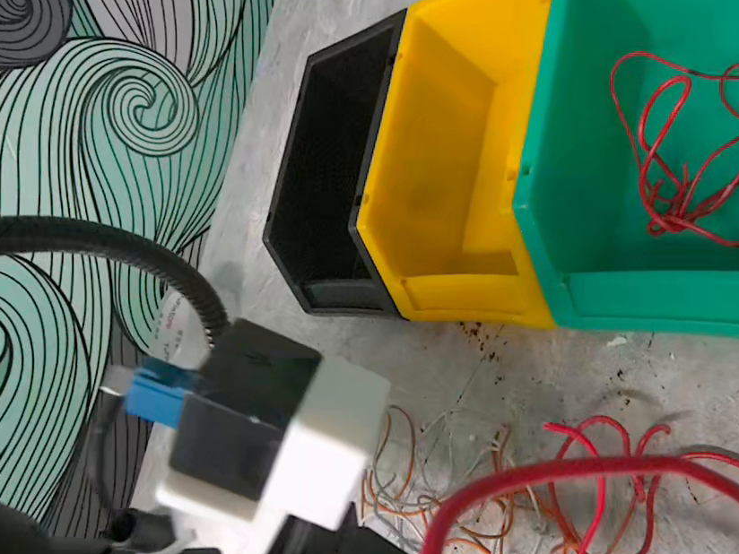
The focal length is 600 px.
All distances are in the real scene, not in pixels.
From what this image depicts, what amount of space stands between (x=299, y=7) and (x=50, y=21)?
10.34 inches

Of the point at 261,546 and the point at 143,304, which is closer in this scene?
the point at 261,546

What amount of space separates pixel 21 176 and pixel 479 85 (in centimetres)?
54.1

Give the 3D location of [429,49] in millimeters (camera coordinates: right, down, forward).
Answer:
(41, -134, 393)

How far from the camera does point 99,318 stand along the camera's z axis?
0.777 metres

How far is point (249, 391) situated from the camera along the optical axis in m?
0.152

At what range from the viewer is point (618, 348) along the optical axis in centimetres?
29.2

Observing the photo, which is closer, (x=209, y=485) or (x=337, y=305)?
(x=209, y=485)

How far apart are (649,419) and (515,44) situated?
0.233 metres

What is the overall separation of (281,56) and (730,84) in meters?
0.569

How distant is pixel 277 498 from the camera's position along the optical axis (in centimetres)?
15.4

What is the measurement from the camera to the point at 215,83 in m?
0.848

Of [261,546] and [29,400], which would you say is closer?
[261,546]

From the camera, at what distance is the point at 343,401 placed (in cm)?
15.7

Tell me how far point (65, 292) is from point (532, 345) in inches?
23.63

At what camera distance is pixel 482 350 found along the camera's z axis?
0.369 metres

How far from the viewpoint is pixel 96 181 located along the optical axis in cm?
77.5

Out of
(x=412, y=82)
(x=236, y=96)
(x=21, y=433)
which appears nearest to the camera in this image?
(x=412, y=82)

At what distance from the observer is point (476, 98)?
418 millimetres

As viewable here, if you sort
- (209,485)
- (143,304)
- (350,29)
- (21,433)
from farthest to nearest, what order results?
(143,304)
(21,433)
(350,29)
(209,485)

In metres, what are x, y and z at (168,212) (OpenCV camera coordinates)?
(-0.240, -0.072, 0.818)

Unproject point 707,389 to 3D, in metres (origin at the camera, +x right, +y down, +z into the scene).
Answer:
(0.154, 0.048, 0.250)

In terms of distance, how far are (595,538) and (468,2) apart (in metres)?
0.287
